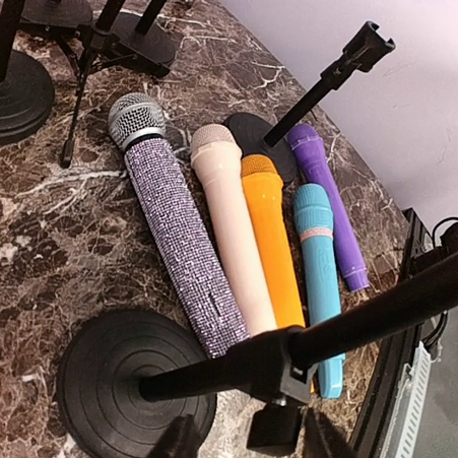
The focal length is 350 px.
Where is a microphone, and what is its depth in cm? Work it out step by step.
Location: (136, 121)
Endpoints: (153, 233), (199, 215)
Size in pixels = sqrt((199 - 153)**2 + (233 - 215)**2) = 49 px
Real size ~ 3.7 cm
Distance from the camera = focal length * real size / size in pixels = 350 * 3.7 / 49 = 26.4 cm
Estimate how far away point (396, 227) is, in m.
0.610
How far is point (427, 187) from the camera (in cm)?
68.4
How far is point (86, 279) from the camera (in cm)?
22.6
